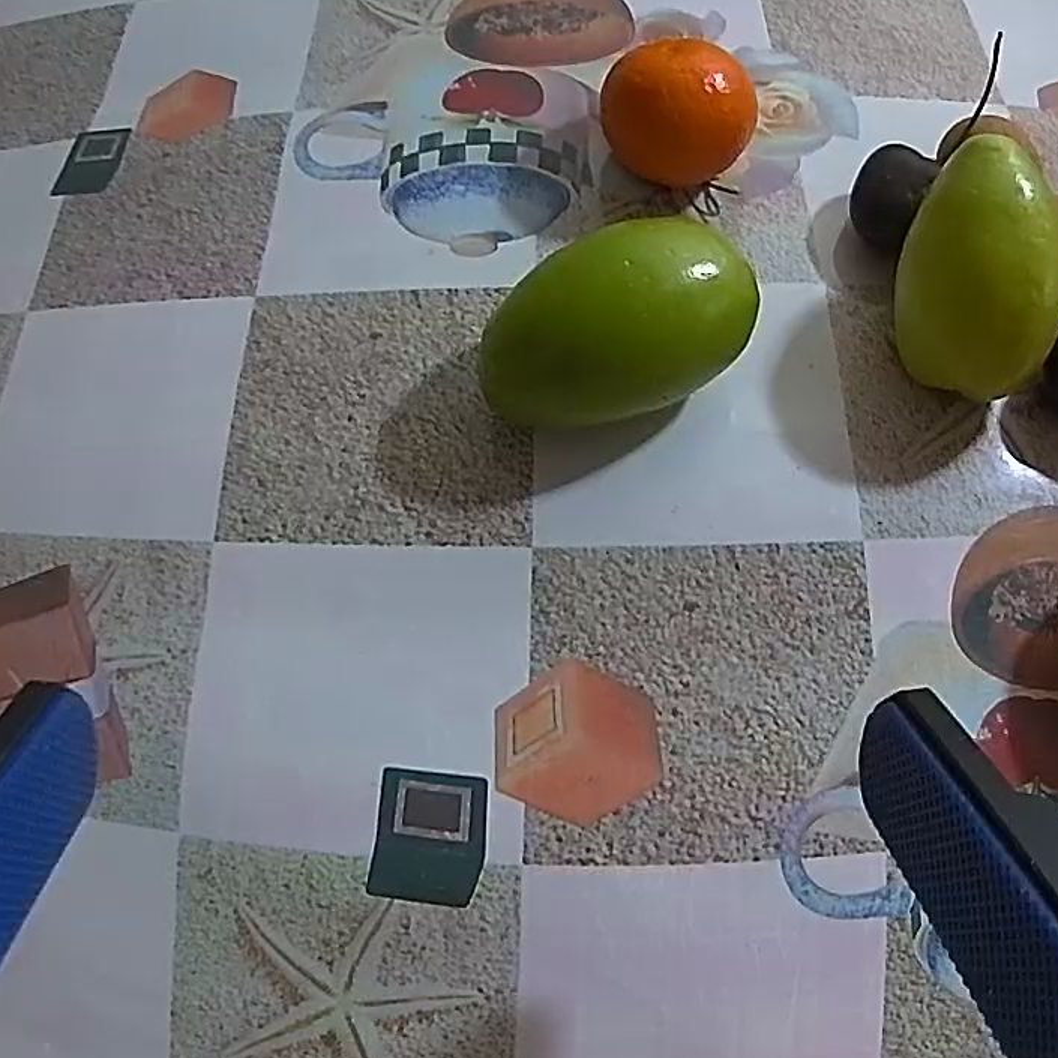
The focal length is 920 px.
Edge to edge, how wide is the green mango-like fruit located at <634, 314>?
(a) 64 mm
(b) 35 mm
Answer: b
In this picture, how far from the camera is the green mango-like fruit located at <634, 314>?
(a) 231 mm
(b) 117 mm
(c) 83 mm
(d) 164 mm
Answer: d
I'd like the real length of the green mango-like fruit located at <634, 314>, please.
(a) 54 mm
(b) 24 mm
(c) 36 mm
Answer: a
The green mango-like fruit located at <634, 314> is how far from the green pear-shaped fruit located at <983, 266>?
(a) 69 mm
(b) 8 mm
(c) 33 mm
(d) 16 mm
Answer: a
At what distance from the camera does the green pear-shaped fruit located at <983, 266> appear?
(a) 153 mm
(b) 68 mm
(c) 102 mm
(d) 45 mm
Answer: a
